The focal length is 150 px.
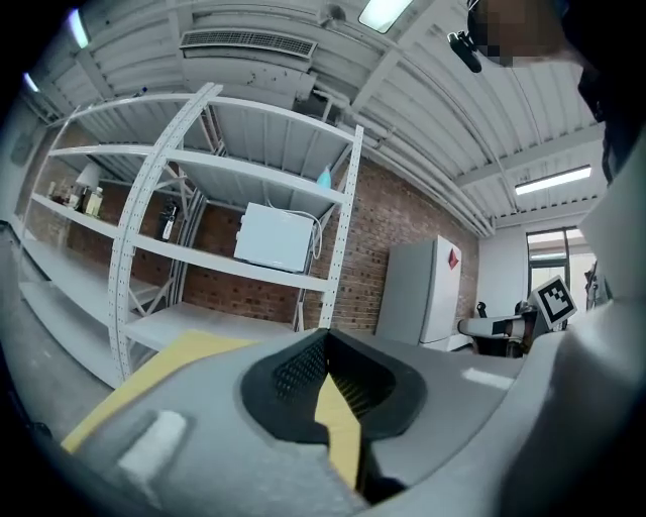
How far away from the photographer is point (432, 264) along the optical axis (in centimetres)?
102.9

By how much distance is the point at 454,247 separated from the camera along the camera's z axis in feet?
3.666

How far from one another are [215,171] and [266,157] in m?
0.586

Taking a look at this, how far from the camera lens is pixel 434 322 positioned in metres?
0.958

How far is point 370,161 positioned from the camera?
1617 millimetres

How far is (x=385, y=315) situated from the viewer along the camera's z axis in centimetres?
132.4

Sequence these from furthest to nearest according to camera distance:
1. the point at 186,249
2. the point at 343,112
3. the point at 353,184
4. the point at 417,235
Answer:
the point at 417,235, the point at 343,112, the point at 353,184, the point at 186,249

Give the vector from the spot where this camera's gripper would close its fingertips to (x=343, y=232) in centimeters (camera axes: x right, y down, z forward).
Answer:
(7.9, -14.7, 57.4)

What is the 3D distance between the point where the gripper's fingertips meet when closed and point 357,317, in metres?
1.462

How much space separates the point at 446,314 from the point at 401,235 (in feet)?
3.213

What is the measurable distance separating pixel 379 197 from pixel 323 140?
1.011 meters

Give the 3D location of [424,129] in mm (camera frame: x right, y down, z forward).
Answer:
(1152, -1426, 1274)

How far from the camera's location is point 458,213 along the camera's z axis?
2053 millimetres

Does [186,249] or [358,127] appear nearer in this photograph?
[186,249]

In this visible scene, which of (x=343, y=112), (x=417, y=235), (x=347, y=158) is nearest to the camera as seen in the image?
(x=343, y=112)

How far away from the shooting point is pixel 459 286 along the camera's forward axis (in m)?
2.129

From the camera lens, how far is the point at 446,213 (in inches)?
83.35

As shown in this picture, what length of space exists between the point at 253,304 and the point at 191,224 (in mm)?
780

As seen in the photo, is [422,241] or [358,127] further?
[422,241]

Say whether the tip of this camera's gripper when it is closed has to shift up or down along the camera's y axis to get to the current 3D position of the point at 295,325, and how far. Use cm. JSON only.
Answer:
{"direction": "down", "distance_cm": 50.3}

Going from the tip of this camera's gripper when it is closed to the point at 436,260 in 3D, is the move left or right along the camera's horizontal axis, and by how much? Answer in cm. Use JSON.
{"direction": "right", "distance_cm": 84.2}

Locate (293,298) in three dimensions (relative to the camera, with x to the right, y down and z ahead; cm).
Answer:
(-25.9, 37.5, 121.9)

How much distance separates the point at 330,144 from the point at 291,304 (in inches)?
47.52

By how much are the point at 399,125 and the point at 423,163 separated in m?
0.530

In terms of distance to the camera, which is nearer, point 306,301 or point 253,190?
point 253,190

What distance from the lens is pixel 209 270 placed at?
39.73 inches

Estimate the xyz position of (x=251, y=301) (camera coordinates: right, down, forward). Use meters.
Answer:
(-0.572, 0.380, 1.104)
